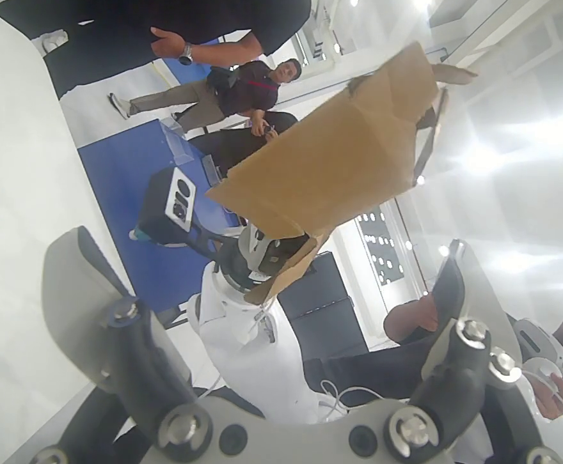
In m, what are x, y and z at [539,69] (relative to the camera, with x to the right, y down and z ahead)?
(3.599, -2.275, 3.856)

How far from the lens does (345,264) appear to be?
21.812ft

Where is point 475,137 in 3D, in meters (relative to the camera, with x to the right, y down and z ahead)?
(3.440, -1.674, 5.128)

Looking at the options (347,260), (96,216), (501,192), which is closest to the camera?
(96,216)

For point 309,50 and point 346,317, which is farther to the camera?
point 309,50

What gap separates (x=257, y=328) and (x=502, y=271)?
21.361 ft

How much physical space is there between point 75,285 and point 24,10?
4.619 ft

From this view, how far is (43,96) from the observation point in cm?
54.8

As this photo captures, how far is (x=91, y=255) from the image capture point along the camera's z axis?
0.087 metres

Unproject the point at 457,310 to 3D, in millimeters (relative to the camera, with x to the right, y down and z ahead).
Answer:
(54, 24, 90)

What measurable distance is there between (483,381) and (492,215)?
643.3 centimetres

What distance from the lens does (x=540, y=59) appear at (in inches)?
147.67

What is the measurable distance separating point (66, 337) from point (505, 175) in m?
6.141

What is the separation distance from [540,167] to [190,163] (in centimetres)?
539.1

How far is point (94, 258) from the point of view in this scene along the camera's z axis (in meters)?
0.087

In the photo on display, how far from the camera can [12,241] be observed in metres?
0.380

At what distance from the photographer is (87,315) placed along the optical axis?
77 mm

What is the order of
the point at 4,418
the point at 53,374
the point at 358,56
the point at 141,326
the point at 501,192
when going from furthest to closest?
1. the point at 358,56
2. the point at 501,192
3. the point at 53,374
4. the point at 4,418
5. the point at 141,326

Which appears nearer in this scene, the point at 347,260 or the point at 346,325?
the point at 346,325

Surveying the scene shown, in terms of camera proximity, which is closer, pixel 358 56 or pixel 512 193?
pixel 512 193

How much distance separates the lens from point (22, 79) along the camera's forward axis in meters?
0.501

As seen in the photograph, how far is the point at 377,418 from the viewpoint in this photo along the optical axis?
6.0 cm

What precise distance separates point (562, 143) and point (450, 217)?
2475 mm
